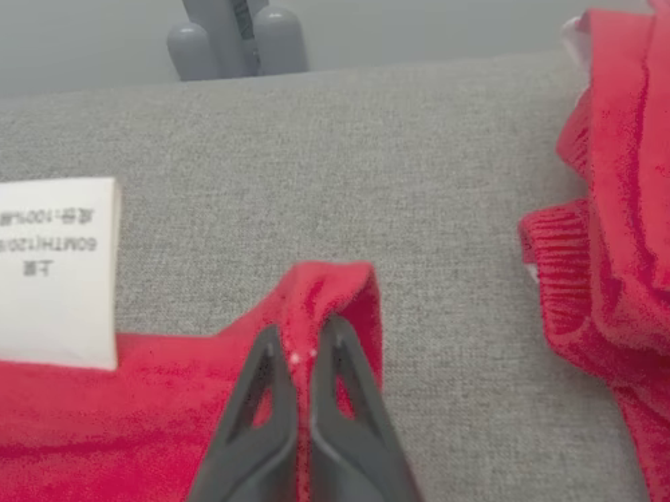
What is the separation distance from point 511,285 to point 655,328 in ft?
0.232

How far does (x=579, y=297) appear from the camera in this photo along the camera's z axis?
0.152m

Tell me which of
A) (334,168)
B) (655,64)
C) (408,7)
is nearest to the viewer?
(655,64)

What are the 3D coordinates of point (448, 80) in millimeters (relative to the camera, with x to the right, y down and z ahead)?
(45, -68, 270)

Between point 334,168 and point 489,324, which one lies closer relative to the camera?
point 489,324

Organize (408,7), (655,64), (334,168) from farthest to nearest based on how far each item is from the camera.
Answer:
(408,7), (334,168), (655,64)

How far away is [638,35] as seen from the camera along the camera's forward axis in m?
0.174

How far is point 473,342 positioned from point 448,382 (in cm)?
1.4

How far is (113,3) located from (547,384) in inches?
19.37

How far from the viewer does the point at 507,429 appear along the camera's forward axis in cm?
15.5

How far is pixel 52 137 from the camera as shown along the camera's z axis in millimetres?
278

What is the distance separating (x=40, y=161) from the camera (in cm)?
26.5

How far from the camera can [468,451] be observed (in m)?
0.152

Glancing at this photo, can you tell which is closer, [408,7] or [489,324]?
[489,324]

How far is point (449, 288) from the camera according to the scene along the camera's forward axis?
187mm

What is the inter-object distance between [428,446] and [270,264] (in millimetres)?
77

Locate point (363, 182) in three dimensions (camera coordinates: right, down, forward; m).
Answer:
(0.009, -0.023, 0.226)

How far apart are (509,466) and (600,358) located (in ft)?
0.107

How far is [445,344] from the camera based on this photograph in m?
0.173

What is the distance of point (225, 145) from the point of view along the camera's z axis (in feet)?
0.842

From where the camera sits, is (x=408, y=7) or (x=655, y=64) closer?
(x=655, y=64)

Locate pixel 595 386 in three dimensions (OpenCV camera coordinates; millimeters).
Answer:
(62, 32, 160)

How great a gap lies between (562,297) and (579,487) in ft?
0.137
